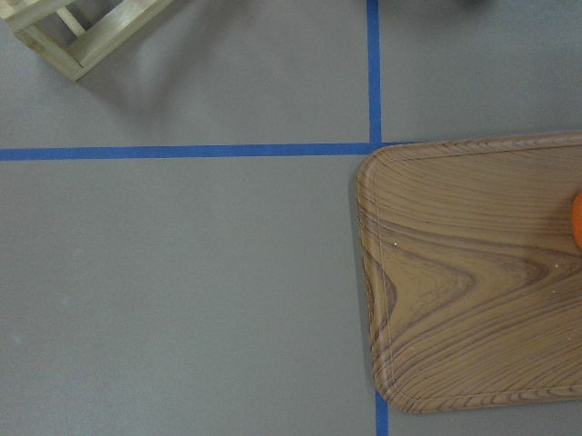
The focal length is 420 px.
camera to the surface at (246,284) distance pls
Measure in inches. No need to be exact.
about 14 in

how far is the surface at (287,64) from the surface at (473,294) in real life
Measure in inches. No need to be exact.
about 10 in

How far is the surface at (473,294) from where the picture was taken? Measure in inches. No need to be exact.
about 13 in

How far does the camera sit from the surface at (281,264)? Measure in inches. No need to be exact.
about 14 in

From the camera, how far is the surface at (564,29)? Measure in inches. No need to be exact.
about 14 in

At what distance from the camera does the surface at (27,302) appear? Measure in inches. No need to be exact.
about 14 in

